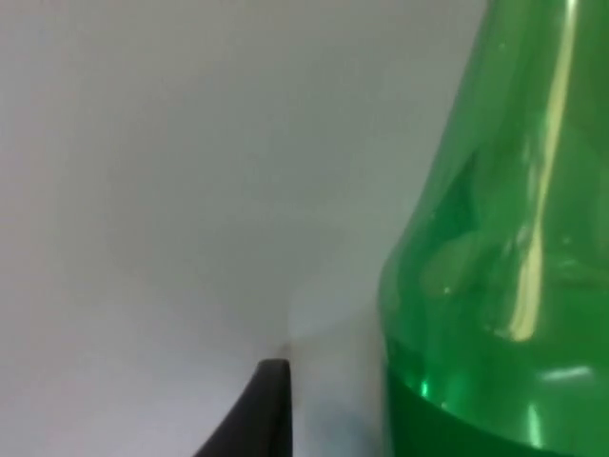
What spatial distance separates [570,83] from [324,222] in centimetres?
5.5

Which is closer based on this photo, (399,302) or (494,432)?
(494,432)

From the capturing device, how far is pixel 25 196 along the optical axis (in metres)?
0.115

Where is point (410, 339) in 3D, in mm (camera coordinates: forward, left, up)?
(126, -22, -22)

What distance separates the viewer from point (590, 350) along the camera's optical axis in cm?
12.5

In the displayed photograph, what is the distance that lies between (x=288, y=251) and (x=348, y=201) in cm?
1.6

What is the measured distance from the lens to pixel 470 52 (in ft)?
0.371

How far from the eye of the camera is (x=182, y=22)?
10.9 cm

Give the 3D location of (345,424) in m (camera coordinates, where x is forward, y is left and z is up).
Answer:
(0.130, -0.008, -0.041)

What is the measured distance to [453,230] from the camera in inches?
4.77

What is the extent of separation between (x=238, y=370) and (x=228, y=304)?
0.050ft

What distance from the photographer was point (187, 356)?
0.125 metres

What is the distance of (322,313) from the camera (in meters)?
0.124

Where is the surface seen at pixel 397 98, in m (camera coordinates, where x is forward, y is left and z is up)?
(0.114, -0.017, 0.028)

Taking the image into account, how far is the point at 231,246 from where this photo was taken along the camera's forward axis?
0.120 metres

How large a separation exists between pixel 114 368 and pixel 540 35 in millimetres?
109

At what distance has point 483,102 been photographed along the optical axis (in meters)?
0.115

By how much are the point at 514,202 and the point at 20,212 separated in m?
0.099

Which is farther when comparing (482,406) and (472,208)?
(472,208)

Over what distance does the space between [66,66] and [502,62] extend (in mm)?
83
